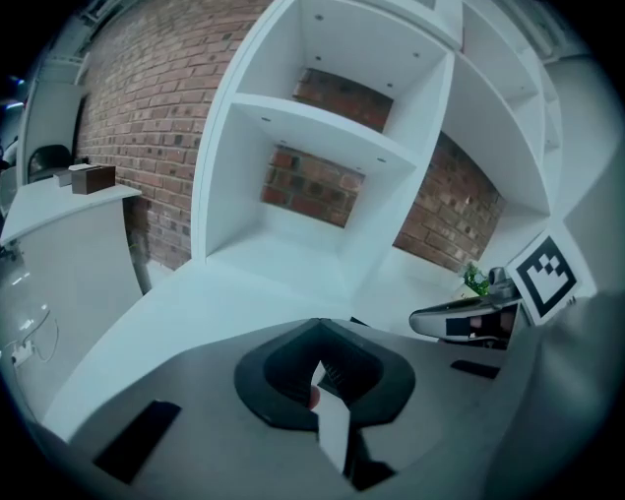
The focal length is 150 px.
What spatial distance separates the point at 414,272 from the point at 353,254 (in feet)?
1.120

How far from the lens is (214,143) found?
0.145 m

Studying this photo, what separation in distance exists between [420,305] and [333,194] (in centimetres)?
40.7

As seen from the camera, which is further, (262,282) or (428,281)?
(428,281)

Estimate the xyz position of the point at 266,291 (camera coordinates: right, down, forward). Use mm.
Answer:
(-69, 62, 211)

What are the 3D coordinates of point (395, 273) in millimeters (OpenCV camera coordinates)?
(264, 75, 435)

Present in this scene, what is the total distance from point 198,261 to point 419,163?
0.360 metres

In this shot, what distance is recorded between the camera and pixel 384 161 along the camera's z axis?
7.64 inches

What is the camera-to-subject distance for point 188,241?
0.539 meters

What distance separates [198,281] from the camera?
178 mm

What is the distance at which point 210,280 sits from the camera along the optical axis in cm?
19.0

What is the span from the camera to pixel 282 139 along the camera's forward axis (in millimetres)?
273

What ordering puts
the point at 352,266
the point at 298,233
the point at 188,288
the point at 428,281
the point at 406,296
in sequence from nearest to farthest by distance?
the point at 188,288 → the point at 352,266 → the point at 406,296 → the point at 298,233 → the point at 428,281

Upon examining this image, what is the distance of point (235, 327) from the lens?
148mm

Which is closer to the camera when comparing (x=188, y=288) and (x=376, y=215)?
(x=188, y=288)

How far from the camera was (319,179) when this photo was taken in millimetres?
440

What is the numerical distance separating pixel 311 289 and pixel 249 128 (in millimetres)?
294

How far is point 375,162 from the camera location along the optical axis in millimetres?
219

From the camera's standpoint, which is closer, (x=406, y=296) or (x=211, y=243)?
(x=211, y=243)

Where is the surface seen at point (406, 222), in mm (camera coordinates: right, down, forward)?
(347, -100, 486)

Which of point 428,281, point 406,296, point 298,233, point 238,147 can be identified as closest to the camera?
point 238,147

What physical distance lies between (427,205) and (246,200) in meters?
0.595

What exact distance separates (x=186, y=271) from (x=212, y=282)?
0.051 meters
